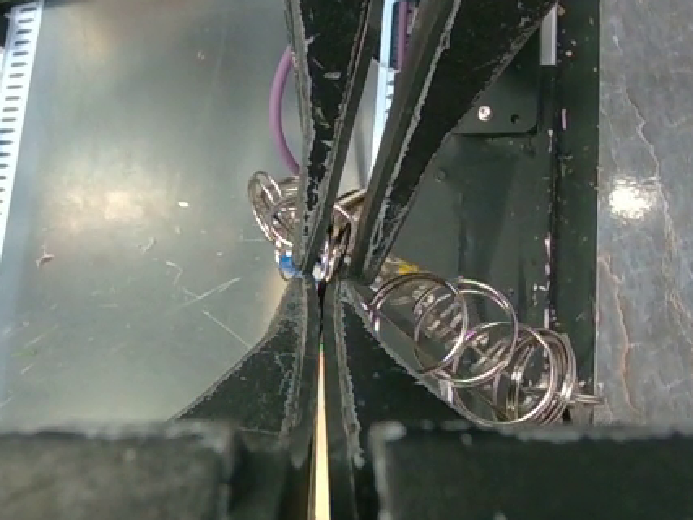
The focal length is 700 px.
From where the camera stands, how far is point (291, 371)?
0.095 m

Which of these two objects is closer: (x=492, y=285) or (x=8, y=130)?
(x=492, y=285)

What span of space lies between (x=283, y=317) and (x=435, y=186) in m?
0.388

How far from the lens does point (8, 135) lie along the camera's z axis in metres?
0.632

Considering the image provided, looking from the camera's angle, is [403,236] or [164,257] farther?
[164,257]

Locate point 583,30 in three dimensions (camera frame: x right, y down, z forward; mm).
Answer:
(167, -162, 485)

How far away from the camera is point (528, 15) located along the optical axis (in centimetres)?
10.6

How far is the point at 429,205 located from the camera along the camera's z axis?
0.494 m

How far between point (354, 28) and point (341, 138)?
2.3cm

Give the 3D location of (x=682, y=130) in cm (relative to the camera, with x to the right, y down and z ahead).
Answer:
(21.8, -8.4, 45.2)

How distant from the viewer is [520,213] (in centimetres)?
47.5

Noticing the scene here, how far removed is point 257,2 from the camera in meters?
0.565

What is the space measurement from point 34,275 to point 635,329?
477mm

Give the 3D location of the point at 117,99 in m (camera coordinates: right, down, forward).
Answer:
(-0.200, -0.140, 0.598)

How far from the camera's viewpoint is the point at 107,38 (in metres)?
0.611

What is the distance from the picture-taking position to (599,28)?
1.570 feet

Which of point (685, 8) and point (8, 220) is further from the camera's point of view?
point (8, 220)

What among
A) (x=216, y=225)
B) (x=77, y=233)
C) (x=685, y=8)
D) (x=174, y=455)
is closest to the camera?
(x=174, y=455)

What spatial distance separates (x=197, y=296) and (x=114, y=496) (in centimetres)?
52.4

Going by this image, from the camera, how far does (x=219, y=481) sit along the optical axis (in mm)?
37

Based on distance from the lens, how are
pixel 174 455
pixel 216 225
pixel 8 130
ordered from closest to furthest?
1. pixel 174 455
2. pixel 216 225
3. pixel 8 130

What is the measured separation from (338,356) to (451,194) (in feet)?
1.315

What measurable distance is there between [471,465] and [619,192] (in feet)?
1.518
